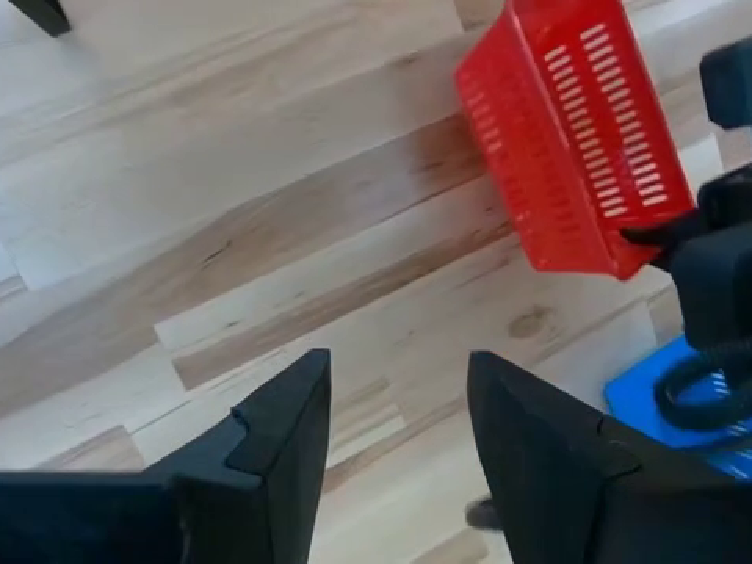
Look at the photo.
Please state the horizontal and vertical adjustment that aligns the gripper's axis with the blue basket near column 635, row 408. 182 mm to the right, then 147 mm down
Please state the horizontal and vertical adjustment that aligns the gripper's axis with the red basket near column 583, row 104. 119 mm to the right, then 55 mm up
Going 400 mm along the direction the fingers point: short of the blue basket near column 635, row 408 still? no
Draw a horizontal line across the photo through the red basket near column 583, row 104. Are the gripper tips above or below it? below
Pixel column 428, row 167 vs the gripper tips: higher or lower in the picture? higher
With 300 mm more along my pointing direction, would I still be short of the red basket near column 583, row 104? no
